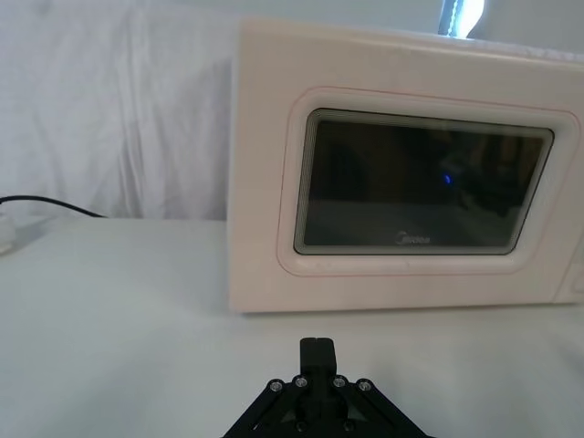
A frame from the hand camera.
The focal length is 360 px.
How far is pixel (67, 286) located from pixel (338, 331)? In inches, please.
10.9
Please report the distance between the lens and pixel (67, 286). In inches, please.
14.3
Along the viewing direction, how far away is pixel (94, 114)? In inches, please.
21.0
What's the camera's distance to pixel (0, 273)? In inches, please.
14.7
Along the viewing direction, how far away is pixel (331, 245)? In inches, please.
12.7
